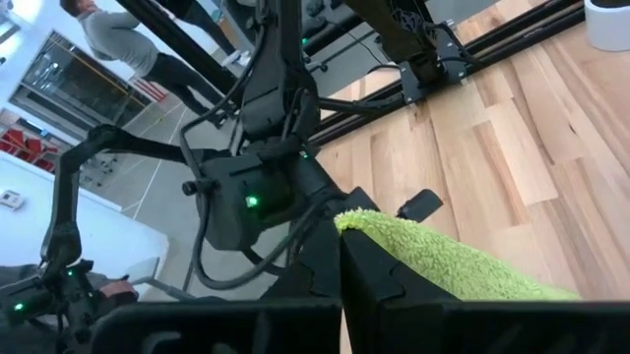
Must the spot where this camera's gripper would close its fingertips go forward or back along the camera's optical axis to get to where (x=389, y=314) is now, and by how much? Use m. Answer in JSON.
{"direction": "back", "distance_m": 0.052}

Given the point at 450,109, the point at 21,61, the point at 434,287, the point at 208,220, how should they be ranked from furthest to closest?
the point at 21,61, the point at 450,109, the point at 208,220, the point at 434,287

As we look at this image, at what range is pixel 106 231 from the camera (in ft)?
8.698

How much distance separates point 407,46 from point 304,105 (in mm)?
373

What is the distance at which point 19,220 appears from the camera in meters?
2.091

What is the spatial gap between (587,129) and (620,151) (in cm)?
5.4

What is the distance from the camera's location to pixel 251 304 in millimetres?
36

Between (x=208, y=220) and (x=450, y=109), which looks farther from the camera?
(x=450, y=109)

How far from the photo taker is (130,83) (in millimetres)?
4425

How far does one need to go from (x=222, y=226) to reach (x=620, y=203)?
1.518 feet

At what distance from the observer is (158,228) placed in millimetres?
3267

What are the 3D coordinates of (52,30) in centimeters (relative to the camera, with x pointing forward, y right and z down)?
(386.2, -317.5, -181.6)

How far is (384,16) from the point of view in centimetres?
51.6

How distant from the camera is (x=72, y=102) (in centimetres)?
412.6

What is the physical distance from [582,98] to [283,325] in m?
0.619

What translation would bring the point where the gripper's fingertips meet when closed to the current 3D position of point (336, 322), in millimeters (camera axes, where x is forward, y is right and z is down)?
(-74, -8, -2)

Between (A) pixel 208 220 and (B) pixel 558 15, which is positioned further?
(B) pixel 558 15

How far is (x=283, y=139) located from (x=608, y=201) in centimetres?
41.1

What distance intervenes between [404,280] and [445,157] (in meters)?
0.554

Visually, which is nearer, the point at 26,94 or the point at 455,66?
the point at 455,66

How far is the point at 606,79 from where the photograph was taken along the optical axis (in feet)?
1.544

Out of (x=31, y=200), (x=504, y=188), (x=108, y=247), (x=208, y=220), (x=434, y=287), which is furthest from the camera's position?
(x=108, y=247)

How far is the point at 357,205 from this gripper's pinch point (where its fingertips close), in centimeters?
16.1

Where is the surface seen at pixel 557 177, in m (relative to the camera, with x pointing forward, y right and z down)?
(0.439, 0.344, -0.002)

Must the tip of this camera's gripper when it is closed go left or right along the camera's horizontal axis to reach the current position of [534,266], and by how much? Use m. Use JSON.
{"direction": "right", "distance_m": 0.272}

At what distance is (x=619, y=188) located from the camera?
0.389 meters

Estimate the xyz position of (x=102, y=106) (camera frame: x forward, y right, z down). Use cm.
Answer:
(433.1, -286.7, -99.2)
